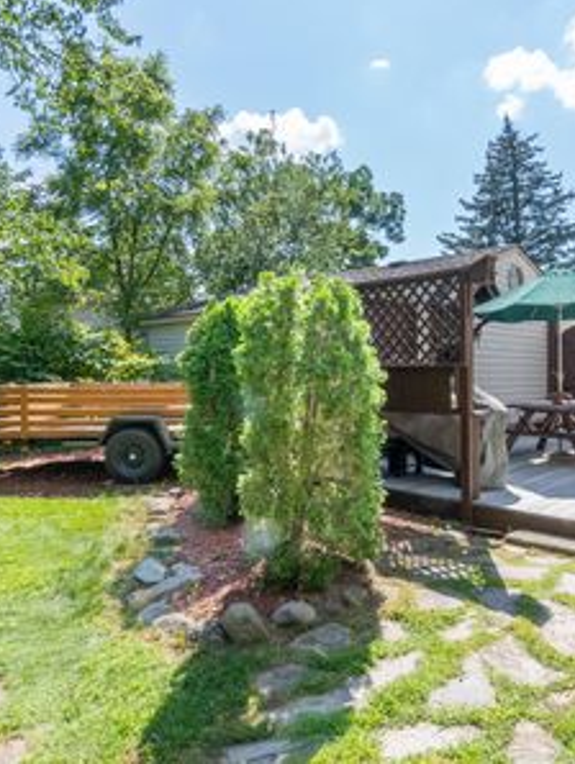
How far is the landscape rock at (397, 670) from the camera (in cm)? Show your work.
Endpoints: (370, 679), (420, 655)
Physical size ≈ 25.7 cm
Size in the image = sqrt((420 - 370)^2 + (679 - 655)^2) = 55 px
Focal length ≈ 590 px
Depth = focal length * physical size / size in the image = 590 * 25.7 / 55 = 275.7 cm
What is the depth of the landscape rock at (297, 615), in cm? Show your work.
Endpoints: (271, 615), (318, 615)
Physical size ≈ 24.9 cm
Size in the image = 318 - 271 = 47 px
Depth = focal length * physical size / size in the image = 590 * 24.9 / 47 = 312.6 cm
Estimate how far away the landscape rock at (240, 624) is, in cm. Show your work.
Endpoints: (218, 622), (265, 622)
Physical size ≈ 23.6 cm
Size in the image = 265 - 218 = 47 px
Depth = focal length * physical size / size in the image = 590 * 23.6 / 47 = 296.3 cm
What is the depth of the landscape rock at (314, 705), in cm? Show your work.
Endpoints: (267, 717), (361, 692)
Physical size ≈ 39.7 cm
Size in the image = sqrt((361 - 267)^2 + (717 - 692)^2) = 97 px
Depth = focal length * physical size / size in the image = 590 * 39.7 / 97 = 241.5 cm
